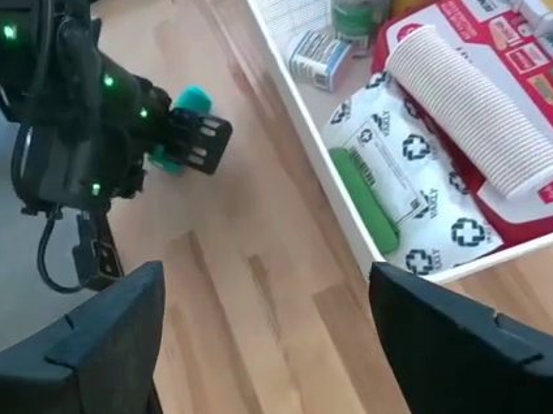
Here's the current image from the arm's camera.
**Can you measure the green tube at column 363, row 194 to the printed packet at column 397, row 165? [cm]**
3.7 cm.

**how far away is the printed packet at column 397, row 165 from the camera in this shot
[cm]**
35.8 cm.

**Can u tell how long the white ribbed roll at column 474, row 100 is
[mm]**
167 mm.

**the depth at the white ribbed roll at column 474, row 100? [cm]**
33.0 cm.

